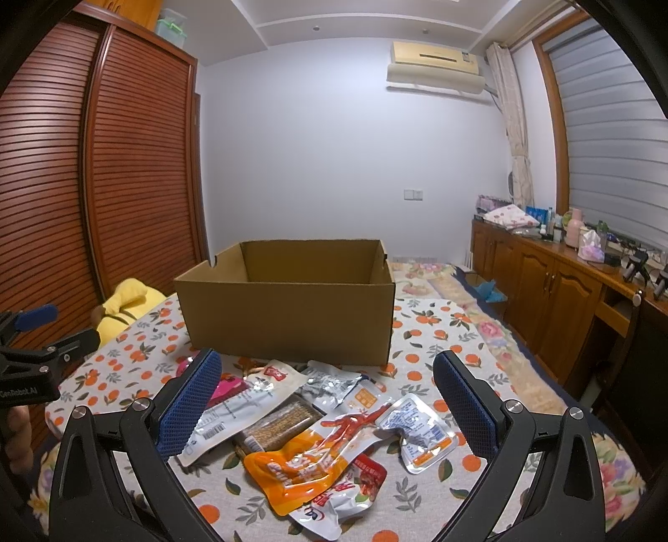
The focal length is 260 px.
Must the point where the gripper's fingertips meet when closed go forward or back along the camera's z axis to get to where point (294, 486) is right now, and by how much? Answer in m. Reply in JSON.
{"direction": "forward", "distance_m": 0.033}

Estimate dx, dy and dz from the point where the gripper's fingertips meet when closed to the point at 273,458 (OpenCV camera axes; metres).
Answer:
(-0.049, 0.124, 0.052)

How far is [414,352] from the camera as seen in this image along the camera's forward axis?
35.5 centimetres

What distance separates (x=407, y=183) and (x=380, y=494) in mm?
2221

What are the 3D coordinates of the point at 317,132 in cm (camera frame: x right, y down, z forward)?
(-8.2, -123.4, 195.5)

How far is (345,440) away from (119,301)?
76.7 cm

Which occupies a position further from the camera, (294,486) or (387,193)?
(387,193)

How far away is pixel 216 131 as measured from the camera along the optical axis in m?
2.00

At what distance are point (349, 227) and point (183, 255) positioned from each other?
1431 mm

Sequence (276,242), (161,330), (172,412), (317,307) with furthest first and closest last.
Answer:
1. (276,242)
2. (161,330)
3. (317,307)
4. (172,412)

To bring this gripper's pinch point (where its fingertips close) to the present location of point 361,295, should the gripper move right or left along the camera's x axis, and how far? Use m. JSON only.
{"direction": "right", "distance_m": 0.038}

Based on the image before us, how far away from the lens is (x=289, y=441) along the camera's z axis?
20.0 centimetres

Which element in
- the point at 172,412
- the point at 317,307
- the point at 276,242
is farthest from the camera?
the point at 276,242

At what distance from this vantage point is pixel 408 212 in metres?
2.13

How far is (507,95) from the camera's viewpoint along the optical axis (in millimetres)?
1303

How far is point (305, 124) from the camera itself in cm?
193.6

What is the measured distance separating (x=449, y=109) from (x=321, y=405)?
2.47 m

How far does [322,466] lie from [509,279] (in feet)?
6.09

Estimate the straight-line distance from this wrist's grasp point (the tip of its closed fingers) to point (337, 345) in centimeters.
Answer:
20.4

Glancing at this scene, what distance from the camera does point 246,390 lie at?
0.825 ft

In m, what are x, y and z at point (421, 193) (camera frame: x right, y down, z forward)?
(0.815, -0.724, 2.059)

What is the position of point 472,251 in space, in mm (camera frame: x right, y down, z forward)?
(1341, -235, 2107)

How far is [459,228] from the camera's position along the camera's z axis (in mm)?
2123

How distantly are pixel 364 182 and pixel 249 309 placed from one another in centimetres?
199.7

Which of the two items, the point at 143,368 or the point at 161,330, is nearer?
the point at 143,368

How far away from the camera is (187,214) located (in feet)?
4.06

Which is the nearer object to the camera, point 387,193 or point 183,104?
point 183,104
